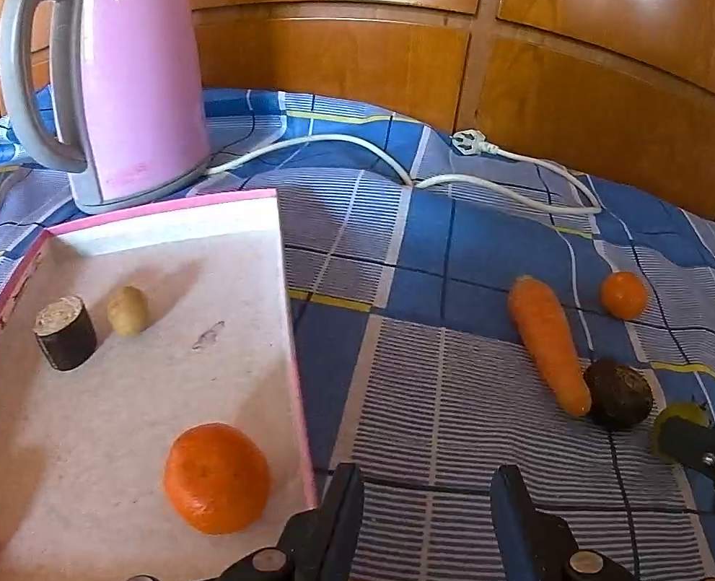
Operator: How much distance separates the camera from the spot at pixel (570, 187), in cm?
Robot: roughly 41.4 centimetres
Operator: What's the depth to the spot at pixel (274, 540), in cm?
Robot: roughly 14.1 centimetres
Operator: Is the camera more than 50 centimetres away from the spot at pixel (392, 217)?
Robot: no
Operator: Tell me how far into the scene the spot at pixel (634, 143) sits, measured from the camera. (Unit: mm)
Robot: roughly 444 millimetres
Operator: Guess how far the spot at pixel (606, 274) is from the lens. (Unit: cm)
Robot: roughly 30.5 centimetres
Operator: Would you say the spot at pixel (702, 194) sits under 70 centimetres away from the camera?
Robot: yes
